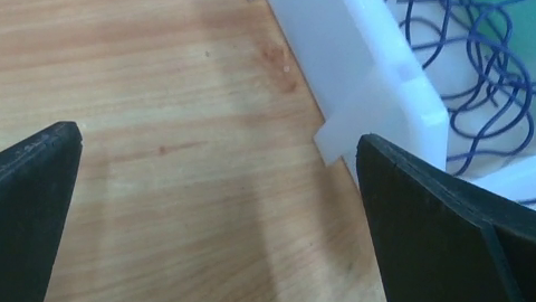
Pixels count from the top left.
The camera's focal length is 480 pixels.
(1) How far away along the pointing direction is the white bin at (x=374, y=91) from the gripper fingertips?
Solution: 16 mm
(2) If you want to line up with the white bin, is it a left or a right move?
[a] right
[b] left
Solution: a
